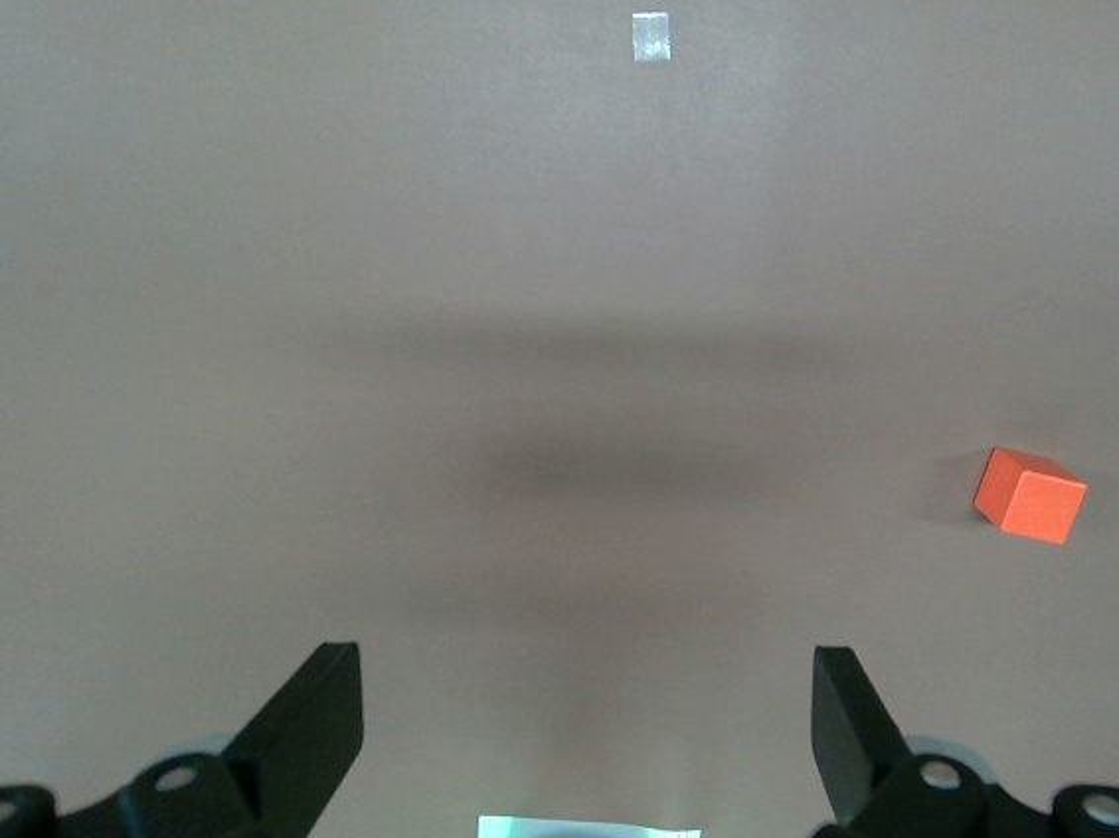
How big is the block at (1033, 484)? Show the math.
True size ~ 6.3 cm
Edge pixels: (1015, 535), (1044, 457)
Size in pixels = sqrt((1044 - 1015)**2 + (535 - 457)**2) = 83 px
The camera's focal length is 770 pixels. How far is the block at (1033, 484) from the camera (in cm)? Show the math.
Distance from the camera = focal length * true size / size in pixels = 770 * 6.3 / 83 = 58.4 cm
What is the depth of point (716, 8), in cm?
50.4
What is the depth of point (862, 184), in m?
0.533
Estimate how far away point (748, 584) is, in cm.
61.1
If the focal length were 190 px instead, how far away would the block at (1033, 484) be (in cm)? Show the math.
Distance from the camera = focal length * true size / size in pixels = 190 * 6.3 / 83 = 14.4 cm
